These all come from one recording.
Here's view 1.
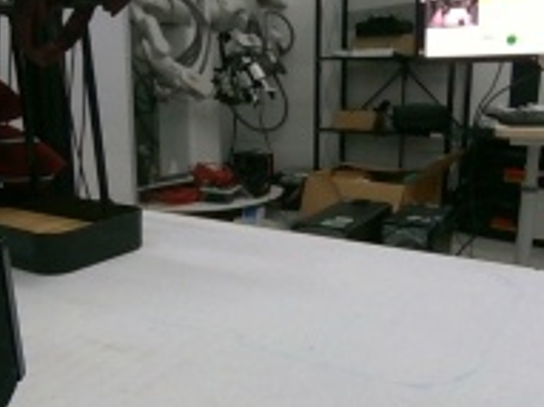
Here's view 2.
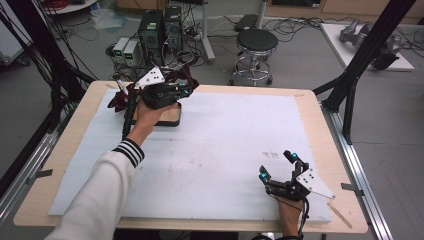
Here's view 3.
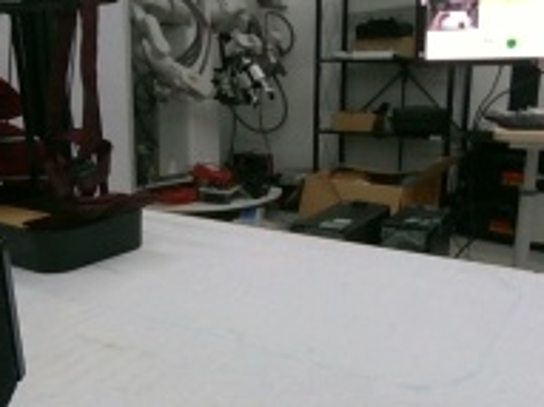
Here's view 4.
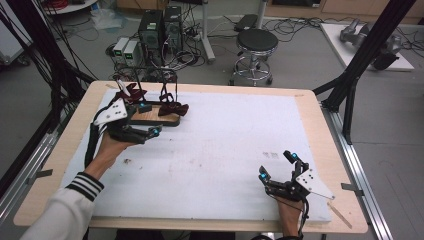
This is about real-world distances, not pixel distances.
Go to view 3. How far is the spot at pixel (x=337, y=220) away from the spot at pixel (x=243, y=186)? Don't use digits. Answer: Five feet
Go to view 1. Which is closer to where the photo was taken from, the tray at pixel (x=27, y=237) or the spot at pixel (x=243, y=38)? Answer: The tray at pixel (x=27, y=237)
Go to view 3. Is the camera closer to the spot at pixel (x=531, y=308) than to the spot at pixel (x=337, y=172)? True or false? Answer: True
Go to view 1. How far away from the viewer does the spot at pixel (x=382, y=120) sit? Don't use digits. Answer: Eleven feet
